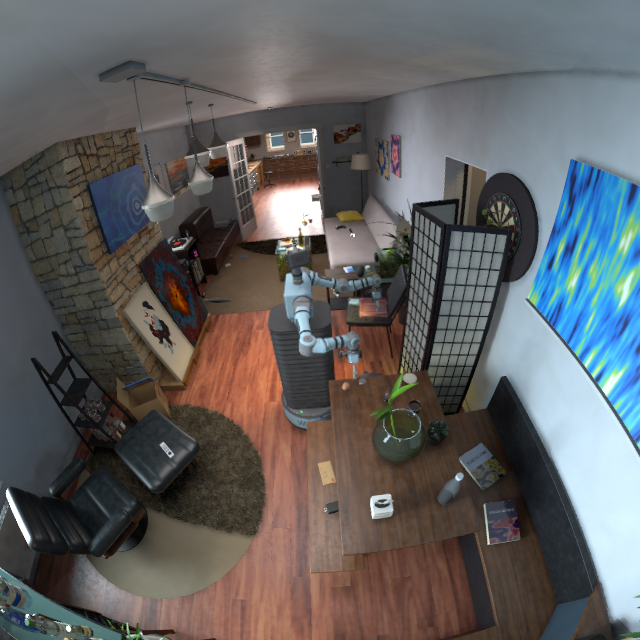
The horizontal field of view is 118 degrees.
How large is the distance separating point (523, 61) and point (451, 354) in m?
1.85

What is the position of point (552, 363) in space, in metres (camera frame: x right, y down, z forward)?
(1.233, 0.231, 1.320)

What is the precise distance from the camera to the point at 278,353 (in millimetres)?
2051

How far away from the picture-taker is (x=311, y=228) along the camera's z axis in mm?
6340

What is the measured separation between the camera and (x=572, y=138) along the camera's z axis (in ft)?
2.96

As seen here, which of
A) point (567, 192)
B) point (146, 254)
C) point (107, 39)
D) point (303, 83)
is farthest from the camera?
point (146, 254)

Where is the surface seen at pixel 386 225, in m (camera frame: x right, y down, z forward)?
(0.922, -1.311, 4.118)

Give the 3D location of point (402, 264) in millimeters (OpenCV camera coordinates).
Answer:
(799, -538, 2913)

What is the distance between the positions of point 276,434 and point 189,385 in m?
1.15

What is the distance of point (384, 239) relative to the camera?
4.09 metres

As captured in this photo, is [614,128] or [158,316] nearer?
[614,128]

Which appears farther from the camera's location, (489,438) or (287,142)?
(287,142)

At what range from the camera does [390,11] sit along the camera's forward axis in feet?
1.88

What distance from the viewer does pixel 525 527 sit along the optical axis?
1.24m

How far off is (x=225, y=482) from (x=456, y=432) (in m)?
1.74

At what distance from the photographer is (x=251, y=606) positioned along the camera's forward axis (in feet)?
4.42

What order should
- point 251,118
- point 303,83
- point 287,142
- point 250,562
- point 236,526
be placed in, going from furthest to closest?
point 287,142 > point 251,118 > point 303,83 > point 236,526 > point 250,562

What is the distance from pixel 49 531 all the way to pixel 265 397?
2.18m

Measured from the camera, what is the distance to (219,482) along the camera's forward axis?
6.916 feet

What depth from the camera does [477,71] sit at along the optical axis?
129.2cm

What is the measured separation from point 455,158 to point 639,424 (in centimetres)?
227.6

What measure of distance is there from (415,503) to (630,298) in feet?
4.19

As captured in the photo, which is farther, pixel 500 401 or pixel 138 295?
pixel 138 295
